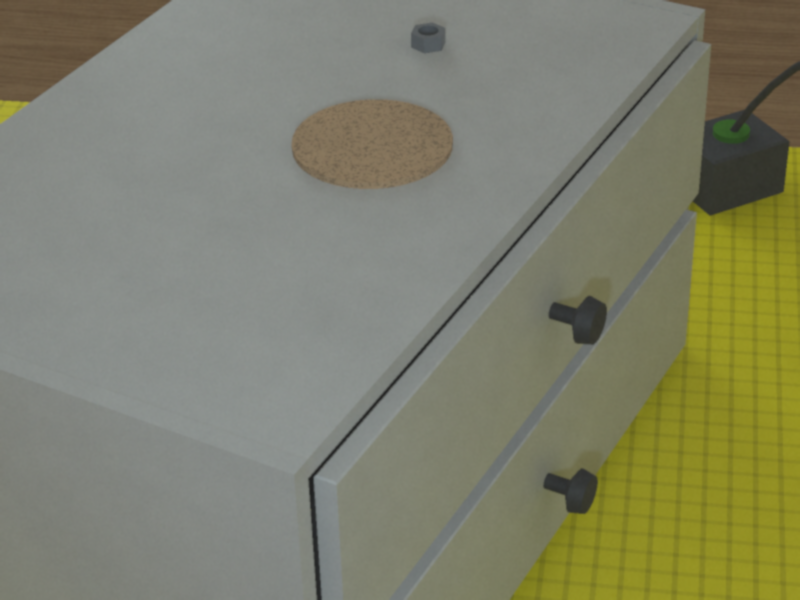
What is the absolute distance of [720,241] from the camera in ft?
4.653

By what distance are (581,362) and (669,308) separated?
156 millimetres

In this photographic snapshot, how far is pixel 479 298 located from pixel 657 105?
0.223 metres

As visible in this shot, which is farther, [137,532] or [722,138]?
[722,138]

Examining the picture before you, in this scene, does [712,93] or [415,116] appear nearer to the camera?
[415,116]

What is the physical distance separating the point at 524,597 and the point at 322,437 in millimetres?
325

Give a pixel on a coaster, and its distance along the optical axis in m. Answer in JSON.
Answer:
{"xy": [372, 144], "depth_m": 1.031}

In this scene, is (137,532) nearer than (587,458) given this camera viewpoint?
Yes

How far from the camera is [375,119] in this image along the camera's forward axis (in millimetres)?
1053

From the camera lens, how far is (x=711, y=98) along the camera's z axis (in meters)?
2.945

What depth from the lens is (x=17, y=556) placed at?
3.146 ft

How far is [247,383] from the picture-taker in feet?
2.839

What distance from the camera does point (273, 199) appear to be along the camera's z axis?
994mm

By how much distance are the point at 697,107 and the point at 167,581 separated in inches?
18.80

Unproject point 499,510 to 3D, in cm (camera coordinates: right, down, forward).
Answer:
(5.6, 11.9, 103.5)

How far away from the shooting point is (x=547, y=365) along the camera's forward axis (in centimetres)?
104.1

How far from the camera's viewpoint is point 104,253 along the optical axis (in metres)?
0.956

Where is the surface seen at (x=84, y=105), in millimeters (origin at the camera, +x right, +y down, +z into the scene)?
(-186, -115, 1082)
